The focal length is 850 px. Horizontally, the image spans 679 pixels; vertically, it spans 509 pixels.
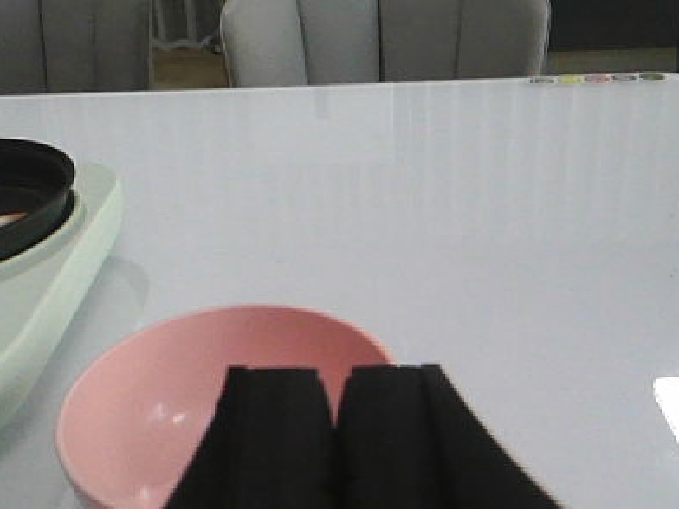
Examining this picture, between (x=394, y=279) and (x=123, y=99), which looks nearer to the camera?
(x=394, y=279)

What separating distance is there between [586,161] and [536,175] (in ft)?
0.173

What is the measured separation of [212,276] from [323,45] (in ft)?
2.706

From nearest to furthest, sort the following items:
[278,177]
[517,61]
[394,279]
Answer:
[394,279] < [278,177] < [517,61]

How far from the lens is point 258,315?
38.9 centimetres

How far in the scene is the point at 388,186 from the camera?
667mm

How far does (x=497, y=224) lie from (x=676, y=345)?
0.168 m

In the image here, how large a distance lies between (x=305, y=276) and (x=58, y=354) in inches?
6.18

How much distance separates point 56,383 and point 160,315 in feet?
0.255

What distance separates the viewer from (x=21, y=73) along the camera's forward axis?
160.0cm

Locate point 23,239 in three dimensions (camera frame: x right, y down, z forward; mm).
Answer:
(-168, -8, 450)

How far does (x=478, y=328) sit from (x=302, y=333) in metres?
0.138

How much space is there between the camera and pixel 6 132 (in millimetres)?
816

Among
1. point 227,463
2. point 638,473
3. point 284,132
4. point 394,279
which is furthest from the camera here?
point 284,132

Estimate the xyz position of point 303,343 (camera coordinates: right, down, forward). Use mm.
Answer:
(-16, 40, 385)

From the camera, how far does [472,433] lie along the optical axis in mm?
96

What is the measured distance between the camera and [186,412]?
0.373 metres

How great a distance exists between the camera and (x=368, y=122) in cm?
81.0

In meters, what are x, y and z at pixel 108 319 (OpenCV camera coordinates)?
(-0.137, 0.038, 0.504)

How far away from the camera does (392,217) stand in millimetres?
618

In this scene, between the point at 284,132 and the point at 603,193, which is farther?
the point at 284,132

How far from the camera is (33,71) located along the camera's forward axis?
1604 mm

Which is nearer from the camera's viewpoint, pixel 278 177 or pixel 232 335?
pixel 232 335
